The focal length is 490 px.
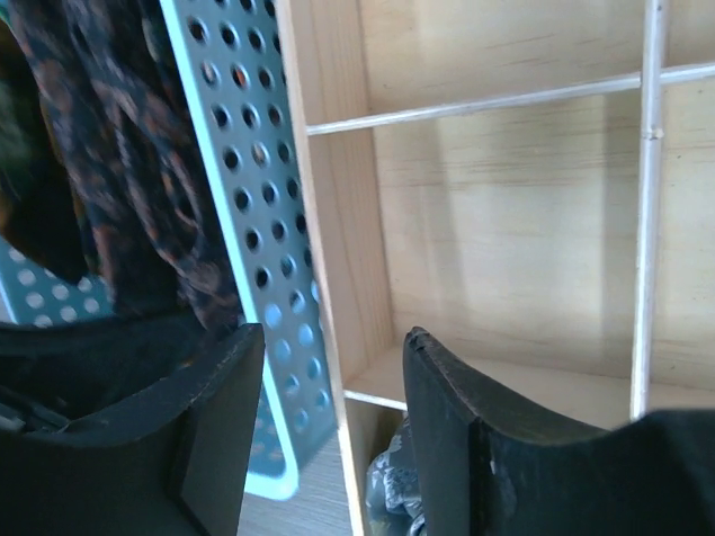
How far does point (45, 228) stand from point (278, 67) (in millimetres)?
192

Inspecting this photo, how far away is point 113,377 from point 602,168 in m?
0.229

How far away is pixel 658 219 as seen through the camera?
15.7cm

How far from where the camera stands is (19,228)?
275 millimetres

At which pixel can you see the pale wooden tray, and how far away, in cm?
(499, 223), 19.7 cm

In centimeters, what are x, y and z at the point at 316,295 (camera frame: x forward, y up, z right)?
(19.8, -1.1, -1.7)

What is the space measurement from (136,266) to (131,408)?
0.578 feet

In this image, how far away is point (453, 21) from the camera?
0.184 meters

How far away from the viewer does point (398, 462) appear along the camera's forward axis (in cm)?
19.5

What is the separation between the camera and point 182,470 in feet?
0.236

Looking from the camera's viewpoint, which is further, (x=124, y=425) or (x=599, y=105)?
(x=599, y=105)

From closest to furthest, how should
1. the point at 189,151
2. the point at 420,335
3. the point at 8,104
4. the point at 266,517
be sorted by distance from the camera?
the point at 420,335 → the point at 189,151 → the point at 8,104 → the point at 266,517

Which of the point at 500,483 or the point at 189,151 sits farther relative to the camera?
the point at 189,151

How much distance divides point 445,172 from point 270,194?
0.237ft

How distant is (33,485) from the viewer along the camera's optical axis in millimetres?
42

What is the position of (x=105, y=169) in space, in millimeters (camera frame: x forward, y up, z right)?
(225, 47, -119)

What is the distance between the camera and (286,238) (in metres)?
0.186

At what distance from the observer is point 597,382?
0.188m
